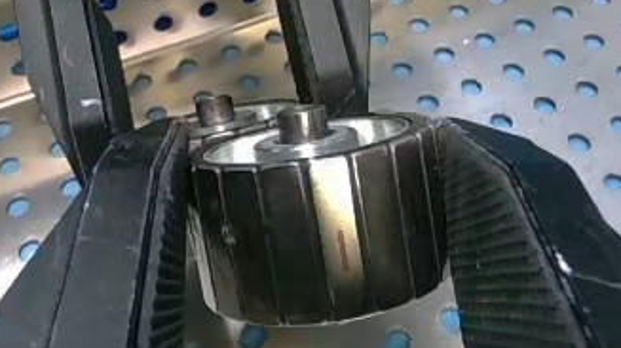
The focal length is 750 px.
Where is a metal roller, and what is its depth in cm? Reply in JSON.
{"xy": [319, 213], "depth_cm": 8.7}
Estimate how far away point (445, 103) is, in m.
0.211
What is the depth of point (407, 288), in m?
0.090
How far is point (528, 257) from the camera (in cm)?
6.7
